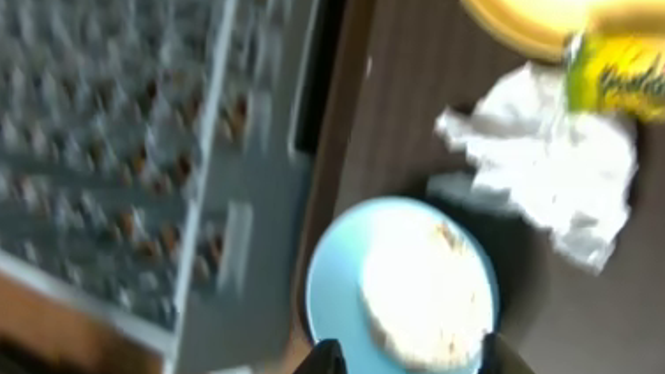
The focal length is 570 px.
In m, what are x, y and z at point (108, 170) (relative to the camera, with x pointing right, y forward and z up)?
(-0.192, 0.522, 0.015)

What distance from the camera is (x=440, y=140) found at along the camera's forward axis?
0.36 meters

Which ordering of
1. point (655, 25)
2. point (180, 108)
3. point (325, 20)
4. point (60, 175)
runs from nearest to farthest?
1. point (655, 25)
2. point (325, 20)
3. point (180, 108)
4. point (60, 175)

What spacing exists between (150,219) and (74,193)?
87 mm

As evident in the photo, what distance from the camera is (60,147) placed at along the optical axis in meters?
0.56

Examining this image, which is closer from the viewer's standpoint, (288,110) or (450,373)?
(450,373)

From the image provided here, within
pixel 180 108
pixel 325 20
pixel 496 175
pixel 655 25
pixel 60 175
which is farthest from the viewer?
pixel 60 175

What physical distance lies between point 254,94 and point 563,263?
208 mm

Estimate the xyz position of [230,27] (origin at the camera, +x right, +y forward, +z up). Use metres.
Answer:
(-0.057, 0.331, 0.090)

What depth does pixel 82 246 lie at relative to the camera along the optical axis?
49.8 centimetres

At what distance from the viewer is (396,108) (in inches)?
14.80

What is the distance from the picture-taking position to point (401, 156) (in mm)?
373

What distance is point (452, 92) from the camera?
1.158ft

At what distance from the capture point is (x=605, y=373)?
11.78 inches

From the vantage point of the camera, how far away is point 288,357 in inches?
16.97

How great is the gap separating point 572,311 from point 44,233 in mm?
431

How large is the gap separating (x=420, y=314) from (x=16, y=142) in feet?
1.47

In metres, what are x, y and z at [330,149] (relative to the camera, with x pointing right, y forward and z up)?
(0.000, 0.395, 0.026)

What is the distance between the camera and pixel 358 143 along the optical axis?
392mm

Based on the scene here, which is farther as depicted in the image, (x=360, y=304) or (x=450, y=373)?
(x=360, y=304)

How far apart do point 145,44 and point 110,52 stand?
4.2 centimetres

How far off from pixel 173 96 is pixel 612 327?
1.203ft

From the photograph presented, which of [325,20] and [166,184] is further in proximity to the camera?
[166,184]
